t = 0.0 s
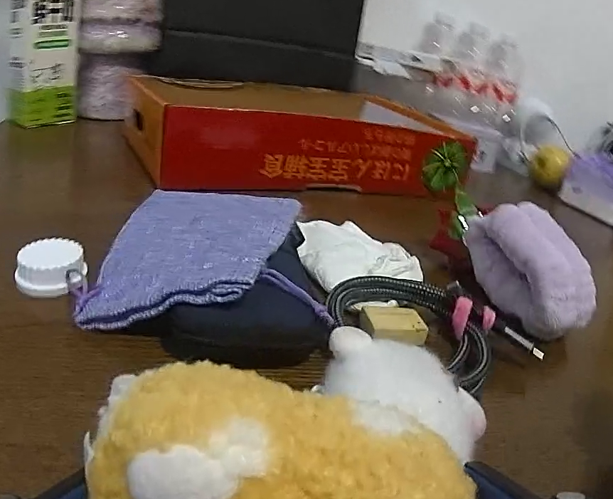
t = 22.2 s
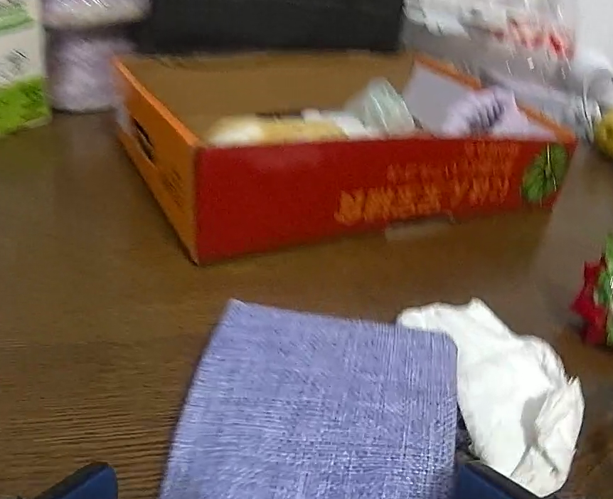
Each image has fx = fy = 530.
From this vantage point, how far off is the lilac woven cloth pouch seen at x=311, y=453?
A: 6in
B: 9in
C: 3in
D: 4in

A

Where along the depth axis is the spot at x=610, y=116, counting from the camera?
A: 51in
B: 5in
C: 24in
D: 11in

C

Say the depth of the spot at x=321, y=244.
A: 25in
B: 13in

B

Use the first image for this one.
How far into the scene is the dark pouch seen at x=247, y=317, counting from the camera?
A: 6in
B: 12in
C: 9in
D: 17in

C

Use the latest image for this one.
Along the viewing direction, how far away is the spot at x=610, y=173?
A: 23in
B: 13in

A

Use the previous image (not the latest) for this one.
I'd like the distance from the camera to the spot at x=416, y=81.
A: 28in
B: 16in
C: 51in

A

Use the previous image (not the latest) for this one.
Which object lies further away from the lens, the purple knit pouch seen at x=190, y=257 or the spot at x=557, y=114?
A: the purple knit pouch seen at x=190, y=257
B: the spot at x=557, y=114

B

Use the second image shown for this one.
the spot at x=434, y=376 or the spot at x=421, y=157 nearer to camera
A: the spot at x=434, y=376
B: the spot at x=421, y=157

A

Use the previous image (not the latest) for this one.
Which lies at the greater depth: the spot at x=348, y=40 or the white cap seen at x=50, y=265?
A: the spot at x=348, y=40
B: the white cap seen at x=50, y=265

A

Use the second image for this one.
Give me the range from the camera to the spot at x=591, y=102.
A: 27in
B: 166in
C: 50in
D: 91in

A

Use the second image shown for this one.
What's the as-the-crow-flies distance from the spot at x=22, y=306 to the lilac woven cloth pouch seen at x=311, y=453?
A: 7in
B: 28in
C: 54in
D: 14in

A

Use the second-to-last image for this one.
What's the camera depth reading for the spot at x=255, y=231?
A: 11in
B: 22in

A

